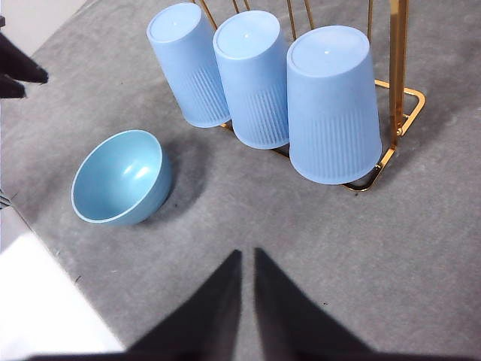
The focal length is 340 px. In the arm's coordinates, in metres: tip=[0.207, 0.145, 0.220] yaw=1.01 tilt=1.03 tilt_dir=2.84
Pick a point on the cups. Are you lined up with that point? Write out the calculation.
Cups: pixel (333, 101)
Spot straight below the gripper: (340, 347)
Gap right in the picture ≈ 0.037 m, after correcting for the viewing angle (in raw pixels, the point is left of the landing spot)
Gap up in the picture ≈ 0.133 m
Picture right, in the arm's axes = (cos(yaw), sin(yaw)) = (cos(1.01), sin(1.01)) = (0.532, 0.847)
Picture up, in the arm's axes = (-sin(yaw), cos(yaw)) = (-0.847, 0.532)
Move = gap right * picture right + gap up * picture up = 0.037 * (0.532, 0.847) + 0.133 * (-0.847, 0.532) = (-0.093, 0.102) m
New position = tip + move = (0.207, 0.145) + (-0.093, 0.102) = (0.114, 0.247) m
Distance to move = sqrt((-0.093)^2 + 0.102^2) = 0.138 m
Lined up (within 0.02 m)? 0.138 >= 0.02, so no
